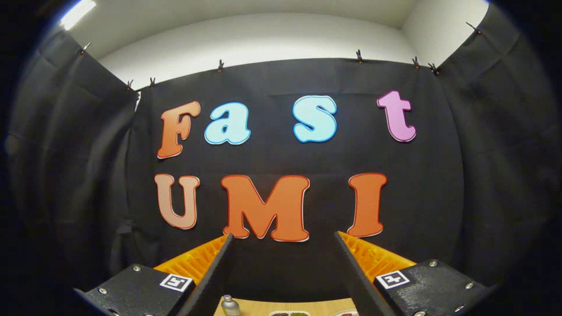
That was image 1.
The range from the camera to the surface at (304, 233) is 61 cm.
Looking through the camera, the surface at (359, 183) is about 62 cm away.
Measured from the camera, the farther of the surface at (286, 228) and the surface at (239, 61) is the surface at (239, 61).
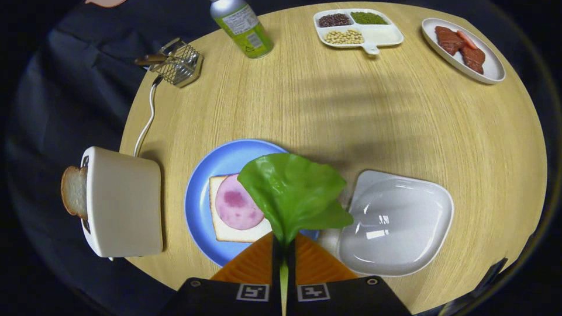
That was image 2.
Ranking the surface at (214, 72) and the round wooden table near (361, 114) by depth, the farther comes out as the surface at (214, 72).
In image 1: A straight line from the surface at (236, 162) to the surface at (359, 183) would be 45 cm long.
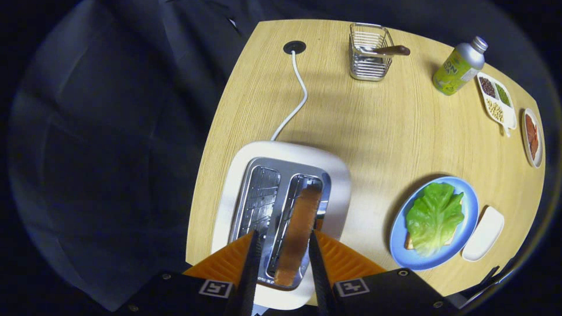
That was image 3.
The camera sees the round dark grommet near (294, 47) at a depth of 40 cm.
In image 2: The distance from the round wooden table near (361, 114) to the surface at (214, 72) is 33 cm.
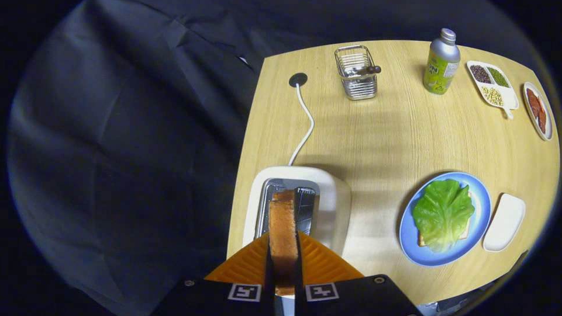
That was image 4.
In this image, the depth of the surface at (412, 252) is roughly 25 cm.
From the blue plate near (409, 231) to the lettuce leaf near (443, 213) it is 7 cm.
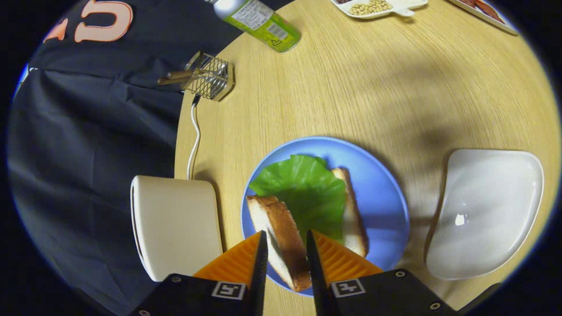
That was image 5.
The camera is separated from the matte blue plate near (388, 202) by 14 cm.
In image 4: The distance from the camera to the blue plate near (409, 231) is 27 cm.
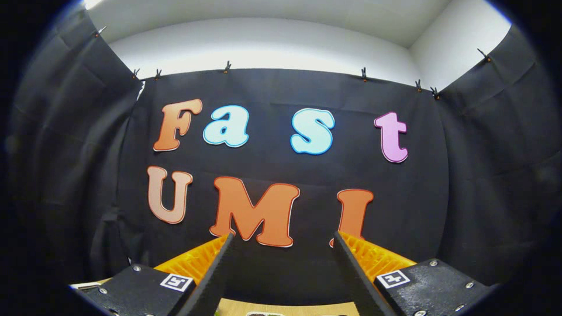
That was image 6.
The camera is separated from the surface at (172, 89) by 90 cm.
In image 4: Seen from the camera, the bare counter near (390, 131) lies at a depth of 35 cm.
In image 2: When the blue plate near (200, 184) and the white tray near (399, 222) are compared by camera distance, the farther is the blue plate.
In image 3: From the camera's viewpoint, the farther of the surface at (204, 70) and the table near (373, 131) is the surface at (204, 70).
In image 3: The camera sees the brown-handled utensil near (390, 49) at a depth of 20 cm.
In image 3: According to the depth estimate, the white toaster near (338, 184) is 17 cm from the camera.
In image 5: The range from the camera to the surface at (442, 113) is 13 cm.
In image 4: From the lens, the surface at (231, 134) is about 91 cm away.
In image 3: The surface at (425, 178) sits 27 cm from the camera.
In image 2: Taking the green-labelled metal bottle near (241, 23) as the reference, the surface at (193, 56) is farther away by 14 cm.
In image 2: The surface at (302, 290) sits 6 cm from the camera.
